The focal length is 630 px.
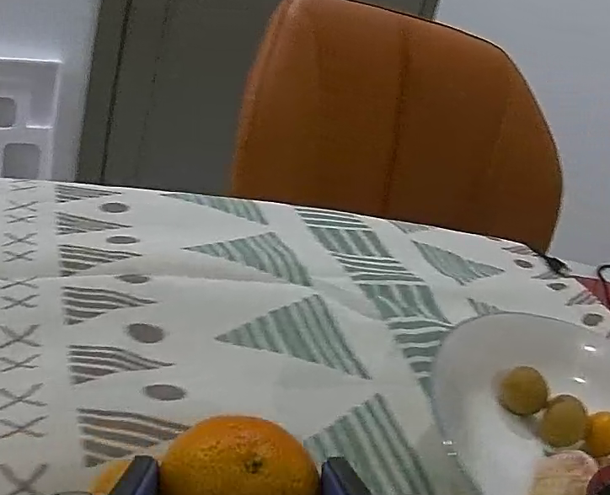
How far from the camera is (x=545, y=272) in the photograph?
20.15 inches

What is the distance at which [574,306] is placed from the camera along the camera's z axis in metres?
0.455

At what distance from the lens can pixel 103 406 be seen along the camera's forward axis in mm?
241

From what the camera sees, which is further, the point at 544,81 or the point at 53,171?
the point at 53,171

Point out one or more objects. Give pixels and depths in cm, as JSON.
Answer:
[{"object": "white plate", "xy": [469, 367], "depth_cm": 30.8}, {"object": "orange chair", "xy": [398, 123], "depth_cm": 78.0}]

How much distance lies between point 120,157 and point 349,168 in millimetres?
1043

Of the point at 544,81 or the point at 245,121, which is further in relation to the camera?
the point at 544,81

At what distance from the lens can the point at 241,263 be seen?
0.376 m

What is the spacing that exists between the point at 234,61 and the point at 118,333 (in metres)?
1.415

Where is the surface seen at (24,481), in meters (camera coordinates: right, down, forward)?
(-0.099, 0.082, 0.195)

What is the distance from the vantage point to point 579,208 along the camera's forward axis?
117.0 centimetres

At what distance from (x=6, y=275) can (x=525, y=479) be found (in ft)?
0.940

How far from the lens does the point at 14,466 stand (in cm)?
19.9

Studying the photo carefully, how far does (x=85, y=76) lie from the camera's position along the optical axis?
1.492 m

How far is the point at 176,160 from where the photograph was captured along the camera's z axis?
1.672 metres

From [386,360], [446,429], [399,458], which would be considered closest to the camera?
[446,429]

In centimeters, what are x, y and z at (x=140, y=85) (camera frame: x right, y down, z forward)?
(-41.6, -42.7, 155.0)

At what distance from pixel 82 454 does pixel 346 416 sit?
0.123 m
